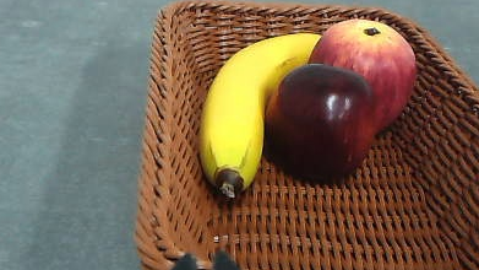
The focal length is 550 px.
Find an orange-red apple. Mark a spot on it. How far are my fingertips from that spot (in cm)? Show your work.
Where the fingertips would meet: at (209, 269), depth ≈ 12.3 cm
Orange-red apple: at (370, 61), depth ≈ 33.9 cm
Forward = object depth − fingertip depth = 33.9 − 12.3 = 21.6 cm
Right of the fingertips ≈ 10.0 cm
Down from the fingertips ≈ -7.4 cm
Total distance = √(forward² + right² + down²) = √(21.6² + 10.0² + (-7.4)²) = 24.9 cm
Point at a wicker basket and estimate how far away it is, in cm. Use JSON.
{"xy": [173, 149], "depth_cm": 26.7}
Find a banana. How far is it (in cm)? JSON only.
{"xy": [239, 103], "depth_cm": 32.6}
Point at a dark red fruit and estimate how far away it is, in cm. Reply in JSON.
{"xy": [321, 120], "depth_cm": 30.4}
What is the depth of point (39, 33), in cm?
51.2
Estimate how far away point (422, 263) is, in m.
0.28
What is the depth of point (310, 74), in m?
0.32
